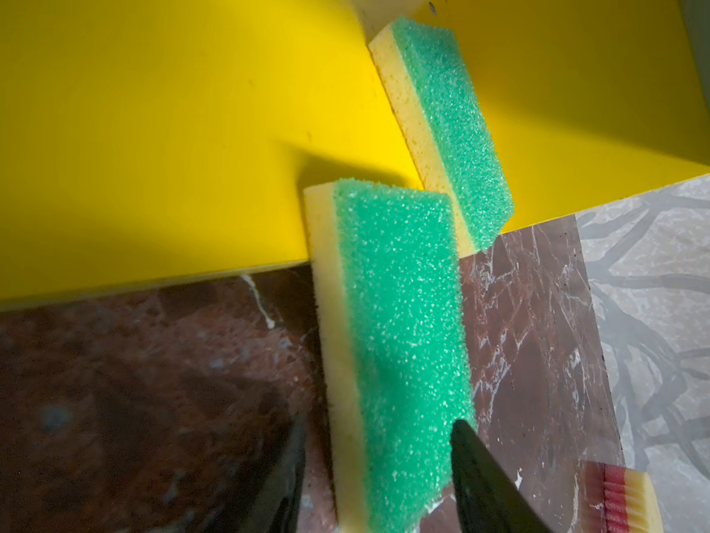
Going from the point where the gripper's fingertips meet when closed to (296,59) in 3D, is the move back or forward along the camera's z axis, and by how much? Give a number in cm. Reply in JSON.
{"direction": "forward", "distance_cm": 2.4}

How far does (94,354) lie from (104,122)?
5.2cm

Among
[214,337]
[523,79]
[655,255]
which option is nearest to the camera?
[214,337]

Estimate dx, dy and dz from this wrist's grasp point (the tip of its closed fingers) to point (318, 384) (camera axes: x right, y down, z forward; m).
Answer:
(-0.020, -0.010, 0.019)

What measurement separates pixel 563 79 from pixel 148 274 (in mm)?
242

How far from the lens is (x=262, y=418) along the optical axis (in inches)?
3.85

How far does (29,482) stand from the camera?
6.6 cm

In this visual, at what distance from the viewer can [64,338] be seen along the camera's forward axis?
0.073 metres

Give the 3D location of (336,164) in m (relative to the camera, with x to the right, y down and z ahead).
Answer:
(-0.007, -0.039, 0.123)

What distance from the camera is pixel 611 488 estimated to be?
1.084 feet

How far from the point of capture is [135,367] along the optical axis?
3.15 inches

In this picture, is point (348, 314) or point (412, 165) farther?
point (412, 165)

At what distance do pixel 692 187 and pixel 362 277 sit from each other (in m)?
0.694

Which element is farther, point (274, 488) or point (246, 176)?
point (246, 176)

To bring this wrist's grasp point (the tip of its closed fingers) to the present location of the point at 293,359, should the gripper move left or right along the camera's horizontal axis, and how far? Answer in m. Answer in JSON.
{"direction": "left", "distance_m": 0.028}

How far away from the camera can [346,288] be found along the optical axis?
0.094 metres

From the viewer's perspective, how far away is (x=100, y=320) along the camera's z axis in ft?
0.255

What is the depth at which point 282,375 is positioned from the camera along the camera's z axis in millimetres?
104

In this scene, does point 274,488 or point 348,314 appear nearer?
point 274,488

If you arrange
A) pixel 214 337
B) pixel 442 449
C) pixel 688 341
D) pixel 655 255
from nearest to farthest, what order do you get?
pixel 214 337, pixel 442 449, pixel 688 341, pixel 655 255

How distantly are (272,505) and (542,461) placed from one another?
0.255m

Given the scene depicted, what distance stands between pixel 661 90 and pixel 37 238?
265 millimetres

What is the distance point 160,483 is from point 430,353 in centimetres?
8.8

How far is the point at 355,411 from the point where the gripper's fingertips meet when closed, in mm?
10

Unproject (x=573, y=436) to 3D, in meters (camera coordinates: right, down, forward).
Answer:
(0.229, 0.167, 0.296)

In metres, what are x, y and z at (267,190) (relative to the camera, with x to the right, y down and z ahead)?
(-0.028, -0.024, 0.101)

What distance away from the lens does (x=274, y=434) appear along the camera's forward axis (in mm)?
99
